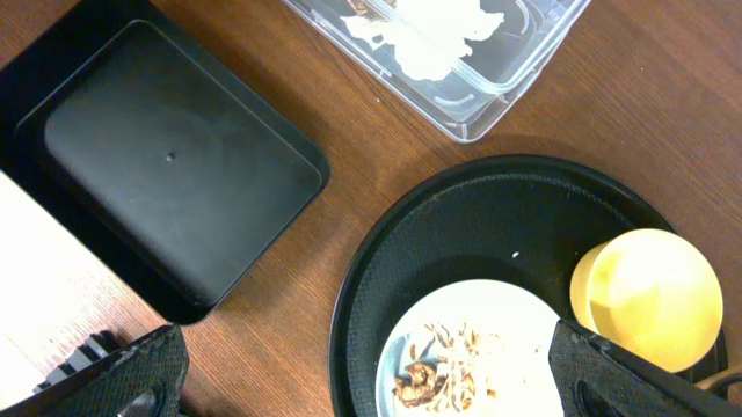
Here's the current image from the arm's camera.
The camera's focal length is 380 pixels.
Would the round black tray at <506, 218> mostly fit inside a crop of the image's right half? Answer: Yes
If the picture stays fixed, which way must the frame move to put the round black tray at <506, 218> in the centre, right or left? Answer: Right
